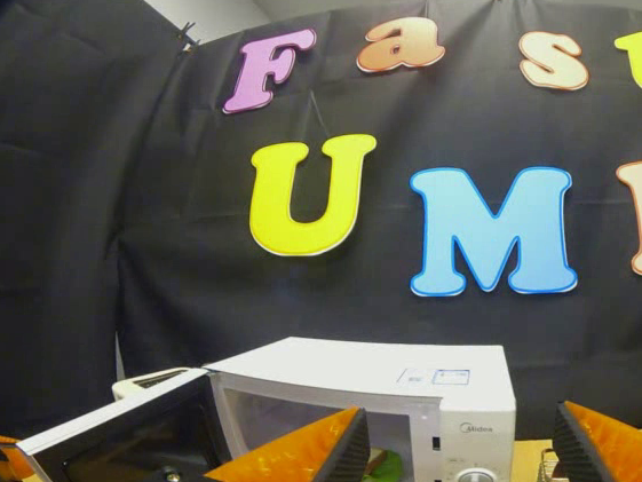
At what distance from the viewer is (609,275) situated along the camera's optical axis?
546mm

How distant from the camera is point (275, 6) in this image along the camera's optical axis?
2130 millimetres

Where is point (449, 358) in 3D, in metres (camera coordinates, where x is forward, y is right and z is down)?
(0.473, 0.174, 0.192)

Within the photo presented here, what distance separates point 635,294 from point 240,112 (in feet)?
3.60

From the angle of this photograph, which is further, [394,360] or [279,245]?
[279,245]

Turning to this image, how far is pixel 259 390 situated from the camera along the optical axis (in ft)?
1.31

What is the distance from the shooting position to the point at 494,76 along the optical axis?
2.385 feet

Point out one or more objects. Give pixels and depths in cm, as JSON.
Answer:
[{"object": "microwave oven", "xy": [407, 410], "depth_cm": 32.9}]

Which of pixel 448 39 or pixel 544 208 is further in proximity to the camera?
pixel 448 39

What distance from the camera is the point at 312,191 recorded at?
2.714 feet

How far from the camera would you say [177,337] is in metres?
0.92

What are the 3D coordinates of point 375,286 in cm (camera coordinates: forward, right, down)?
(73.3, 11.0, 10.5)

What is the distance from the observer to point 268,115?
3.052 feet

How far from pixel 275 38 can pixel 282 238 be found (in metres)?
0.73

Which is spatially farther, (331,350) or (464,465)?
(331,350)

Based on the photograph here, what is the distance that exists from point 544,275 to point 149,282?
98.5 cm

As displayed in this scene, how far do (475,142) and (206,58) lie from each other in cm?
98.3

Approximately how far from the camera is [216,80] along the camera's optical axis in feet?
3.42
